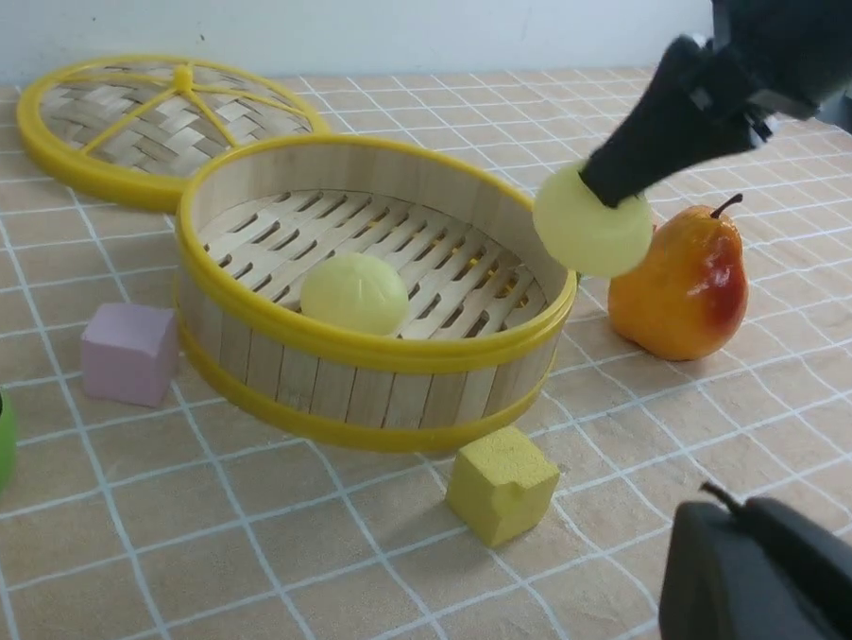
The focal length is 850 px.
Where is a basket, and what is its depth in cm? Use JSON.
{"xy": [298, 199], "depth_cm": 54.6}
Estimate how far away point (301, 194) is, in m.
0.552
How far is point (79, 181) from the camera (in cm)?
55.0
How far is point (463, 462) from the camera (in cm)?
38.7
